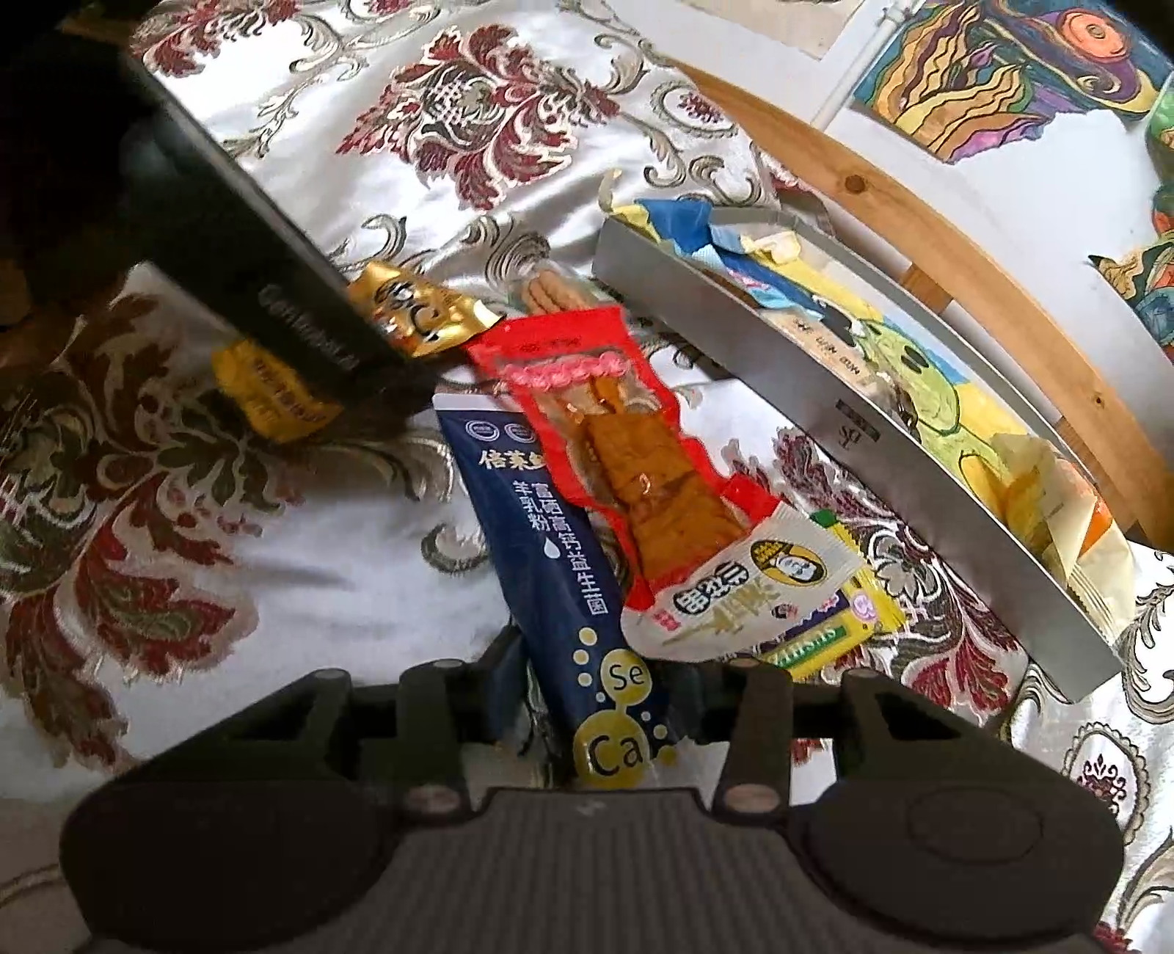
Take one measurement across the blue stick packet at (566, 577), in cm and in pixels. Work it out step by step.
Real size ≈ 3.0 cm
Edges: (507, 604), (607, 560)
Size in the image = sqrt((607 - 507)^2 + (604 - 560)^2) = 109 px
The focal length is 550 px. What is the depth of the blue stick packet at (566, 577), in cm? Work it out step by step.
Distance from the camera = focal length * real size / size in the image = 550 * 3.0 / 109 = 15.1 cm
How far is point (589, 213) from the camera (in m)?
0.290
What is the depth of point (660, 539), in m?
0.161
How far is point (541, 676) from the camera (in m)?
0.129
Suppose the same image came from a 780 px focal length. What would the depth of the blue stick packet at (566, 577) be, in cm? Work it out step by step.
Distance from the camera = focal length * real size / size in the image = 780 * 3.0 / 109 = 21.5 cm
